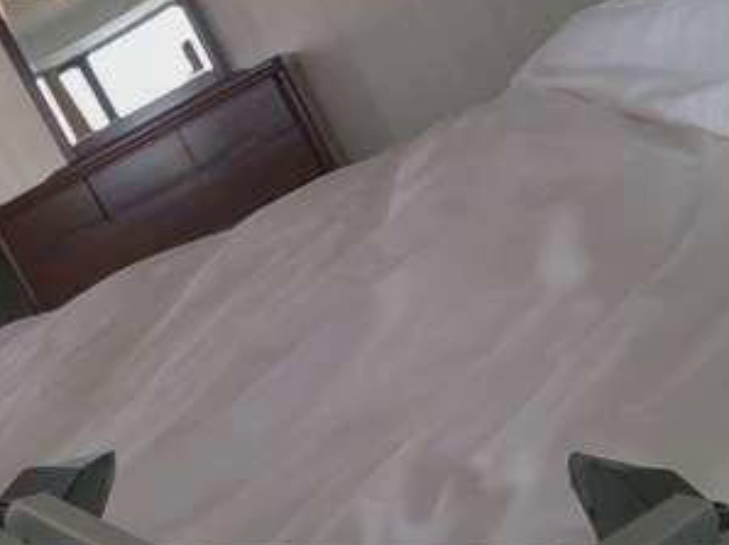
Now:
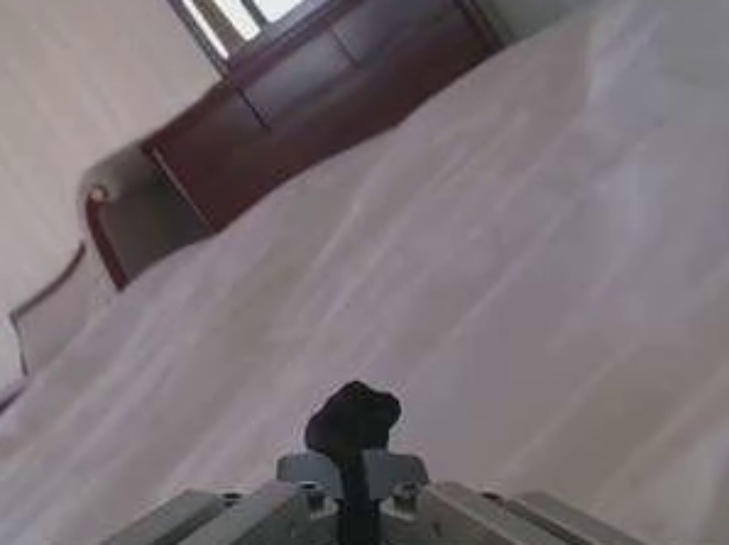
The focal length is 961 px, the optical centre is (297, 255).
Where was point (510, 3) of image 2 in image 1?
[345, 129]
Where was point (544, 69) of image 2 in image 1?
[359, 193]
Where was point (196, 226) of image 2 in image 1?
[25, 304]
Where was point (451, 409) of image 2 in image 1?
[249, 434]
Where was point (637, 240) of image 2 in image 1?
[394, 325]
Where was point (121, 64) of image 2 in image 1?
out of view
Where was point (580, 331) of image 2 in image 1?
[346, 383]
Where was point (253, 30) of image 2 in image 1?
[102, 120]
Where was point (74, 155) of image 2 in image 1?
out of view
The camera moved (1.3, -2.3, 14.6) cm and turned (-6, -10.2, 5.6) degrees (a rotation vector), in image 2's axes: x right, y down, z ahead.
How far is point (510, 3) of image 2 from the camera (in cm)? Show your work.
Same point in image 1: (345, 129)
Lens distortion: small
Corrected for the turn = (345, 129) rotated by (6, 10.2, -5.6) degrees = (504, 7)
Disparity in x = 504 - 510 = -6 px, too small to triangulate
Depth by eye: about 319.8 cm
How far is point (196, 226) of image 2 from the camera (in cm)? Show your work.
Same point in image 1: (25, 304)
Lens distortion: small
Corrected for the turn = (25, 304) rotated by (6, 10.2, -5.6) degrees = (204, 220)
Disparity in x = 204 - 196 = 8 px, too small to triangulate
Depth by eye: about 340.6 cm
